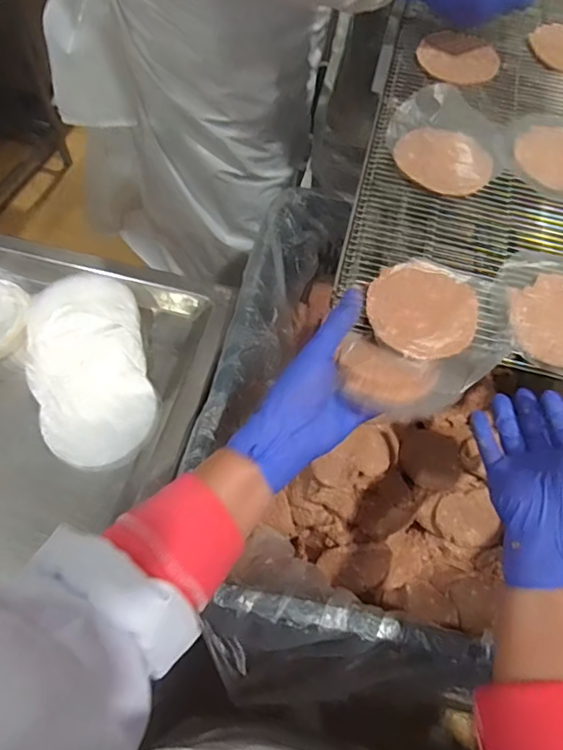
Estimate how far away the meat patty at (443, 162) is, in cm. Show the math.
Edge pixels: (392, 152), (493, 172)
Physical span ≈ 9.9 cm
Span in pixels = √((493 - 392)² + (172 - 152)²) = 103 px
Focal length ≈ 510 px
Distance = focal length · physical span / span in pixels = 510 · 9.9 / 103 = 49.0 cm
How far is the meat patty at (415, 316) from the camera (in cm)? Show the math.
Edge pixels: (365, 310), (478, 310)
Physical span ≈ 9.2 cm
Span in pixels = 478 - 365 = 113 px
Distance = focal length · physical span / span in pixels = 510 · 9.2 / 113 = 41.5 cm
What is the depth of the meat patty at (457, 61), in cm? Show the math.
Edge pixels: (416, 48), (498, 69)
Physical span ≈ 9.4 cm
Span in pixels = √((498 - 416)² + (69 - 48)²) = 85 px
Distance = focal length · physical span / span in pixels = 510 · 9.4 / 85 = 56.4 cm
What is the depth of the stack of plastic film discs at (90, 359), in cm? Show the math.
Edge pixels: (69, 276), (108, 467)
Physical span ≈ 22.4 cm
Span in pixels = √((108 - 69)² + (467 - 276)²) = 195 px
Distance = focal length · physical span / span in pixels = 510 · 22.4 / 195 = 58.6 cm
